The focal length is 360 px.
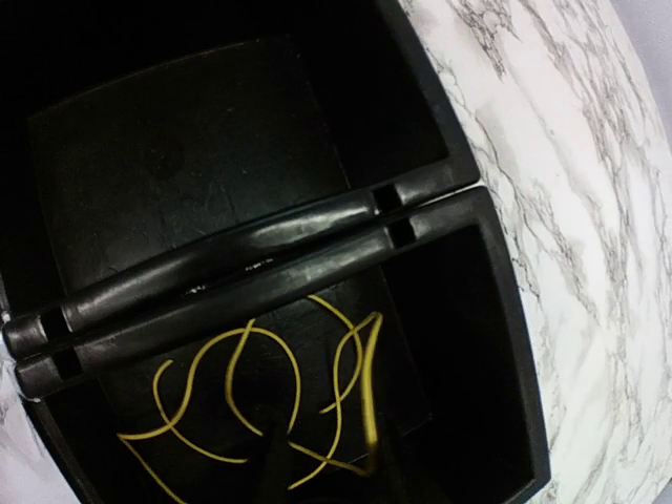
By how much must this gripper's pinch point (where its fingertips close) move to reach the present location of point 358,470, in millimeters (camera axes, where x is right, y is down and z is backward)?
(14, 54, -57)

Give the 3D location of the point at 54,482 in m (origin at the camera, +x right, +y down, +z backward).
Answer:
(-0.139, 0.119, -0.120)

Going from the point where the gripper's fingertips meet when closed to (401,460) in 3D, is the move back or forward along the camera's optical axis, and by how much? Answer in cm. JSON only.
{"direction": "back", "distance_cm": 2.5}

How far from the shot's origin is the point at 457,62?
0.20m

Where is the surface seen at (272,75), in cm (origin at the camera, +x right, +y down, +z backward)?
(-2.7, -8.6, -16.3)

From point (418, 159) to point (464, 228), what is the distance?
0.03 m

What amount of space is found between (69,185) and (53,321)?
0.10 meters

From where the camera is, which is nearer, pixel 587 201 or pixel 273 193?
pixel 273 193

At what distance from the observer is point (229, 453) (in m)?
0.14

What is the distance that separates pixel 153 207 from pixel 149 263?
0.08 meters

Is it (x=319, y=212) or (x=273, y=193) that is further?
(x=273, y=193)

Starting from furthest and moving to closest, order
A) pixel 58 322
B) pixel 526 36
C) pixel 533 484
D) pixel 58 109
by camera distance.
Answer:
pixel 526 36 > pixel 58 109 > pixel 533 484 > pixel 58 322

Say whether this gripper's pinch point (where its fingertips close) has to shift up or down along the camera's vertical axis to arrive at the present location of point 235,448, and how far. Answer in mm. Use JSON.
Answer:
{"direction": "down", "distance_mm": 40}

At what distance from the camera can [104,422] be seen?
4.81 inches

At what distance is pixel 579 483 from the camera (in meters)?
0.22

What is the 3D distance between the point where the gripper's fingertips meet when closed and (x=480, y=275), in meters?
0.06

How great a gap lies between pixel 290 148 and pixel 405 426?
15.0cm

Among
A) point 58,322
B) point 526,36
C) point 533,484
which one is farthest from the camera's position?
point 526,36

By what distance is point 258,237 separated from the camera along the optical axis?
0.268 ft

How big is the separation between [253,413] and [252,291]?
95mm

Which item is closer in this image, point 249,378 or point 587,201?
point 249,378

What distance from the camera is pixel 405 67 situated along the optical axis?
100 millimetres

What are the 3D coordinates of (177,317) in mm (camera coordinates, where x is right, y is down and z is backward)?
(-33, 15, -75)

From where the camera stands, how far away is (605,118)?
24.9cm

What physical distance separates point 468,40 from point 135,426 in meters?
0.30

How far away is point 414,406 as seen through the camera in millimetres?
171

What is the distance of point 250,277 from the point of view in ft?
0.26
